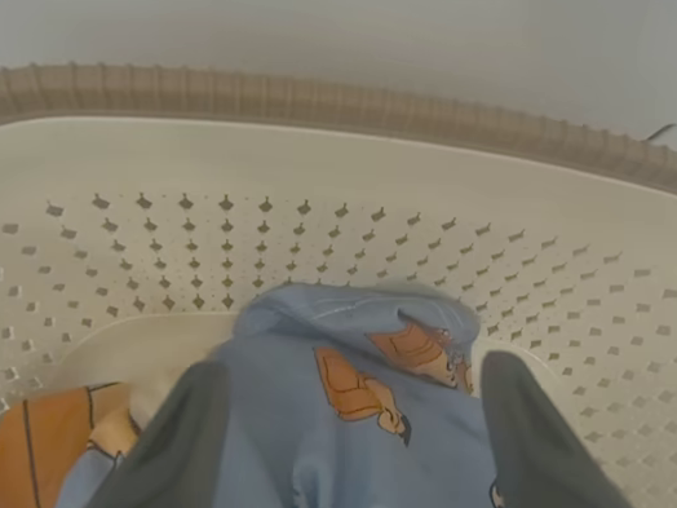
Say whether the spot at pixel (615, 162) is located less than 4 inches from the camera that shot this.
No.
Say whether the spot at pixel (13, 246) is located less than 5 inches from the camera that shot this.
No.
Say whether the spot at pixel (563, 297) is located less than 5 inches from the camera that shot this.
No.
